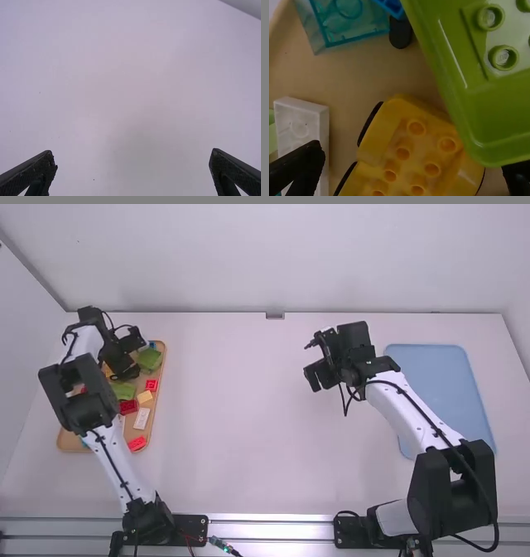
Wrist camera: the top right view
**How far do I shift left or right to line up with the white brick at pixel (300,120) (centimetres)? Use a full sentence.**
The side offset from the fingertips to the white brick at pixel (300,120) works out to 6.7 centimetres to the left.

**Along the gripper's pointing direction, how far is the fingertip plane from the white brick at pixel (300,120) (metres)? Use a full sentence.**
Along the tool axis, the white brick at pixel (300,120) sits beyond the tool tip by 0.020 metres.

